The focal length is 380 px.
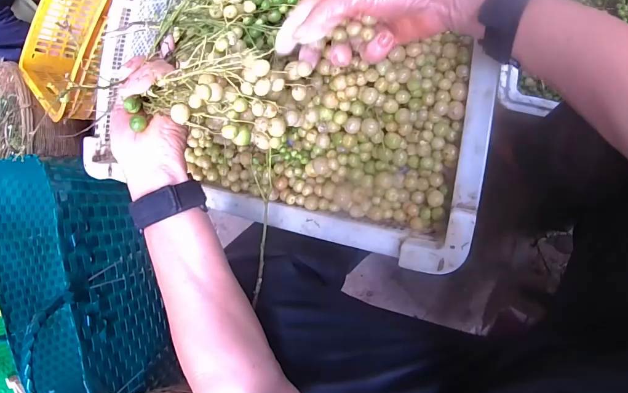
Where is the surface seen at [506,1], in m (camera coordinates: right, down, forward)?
(0.120, -0.128, 0.198)

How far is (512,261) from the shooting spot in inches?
24.38

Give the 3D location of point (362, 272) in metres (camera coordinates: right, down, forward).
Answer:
(0.095, 0.152, 0.742)

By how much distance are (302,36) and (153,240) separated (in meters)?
0.195

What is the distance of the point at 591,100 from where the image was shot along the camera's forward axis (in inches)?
7.00

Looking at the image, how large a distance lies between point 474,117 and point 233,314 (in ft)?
0.855

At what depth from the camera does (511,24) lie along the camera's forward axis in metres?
0.203

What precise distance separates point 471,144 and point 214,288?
24.7 centimetres

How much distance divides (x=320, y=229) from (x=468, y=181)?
0.511ft

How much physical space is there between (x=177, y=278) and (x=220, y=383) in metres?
0.088

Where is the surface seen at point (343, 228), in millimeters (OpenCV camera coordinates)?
(29, 32, 378)

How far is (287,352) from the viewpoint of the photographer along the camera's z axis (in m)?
0.333

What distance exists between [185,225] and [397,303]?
0.538m

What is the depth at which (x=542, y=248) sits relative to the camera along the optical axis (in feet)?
1.946

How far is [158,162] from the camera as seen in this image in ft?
0.909

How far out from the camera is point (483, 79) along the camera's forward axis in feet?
0.973

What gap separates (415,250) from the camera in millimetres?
326

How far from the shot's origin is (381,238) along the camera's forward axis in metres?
0.363
